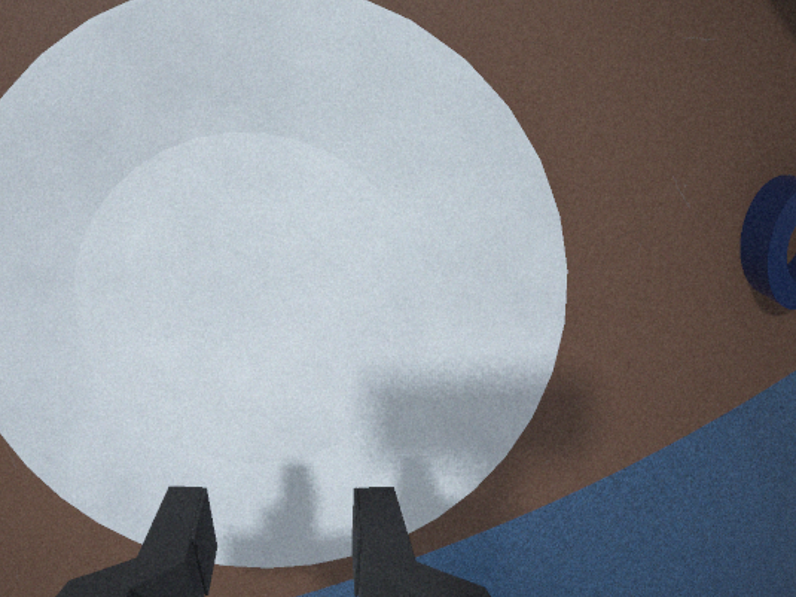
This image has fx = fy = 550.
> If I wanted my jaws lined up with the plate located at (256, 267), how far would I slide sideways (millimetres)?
Left by 13 millimetres
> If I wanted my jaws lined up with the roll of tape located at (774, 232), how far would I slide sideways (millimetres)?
Right by 192 millimetres
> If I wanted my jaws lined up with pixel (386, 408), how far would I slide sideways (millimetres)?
Right by 35 millimetres
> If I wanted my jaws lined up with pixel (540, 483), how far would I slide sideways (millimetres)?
Right by 112 millimetres
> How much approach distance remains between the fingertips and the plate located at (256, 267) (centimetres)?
8.6 centimetres
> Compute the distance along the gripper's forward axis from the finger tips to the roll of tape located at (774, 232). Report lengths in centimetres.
7.4 centimetres
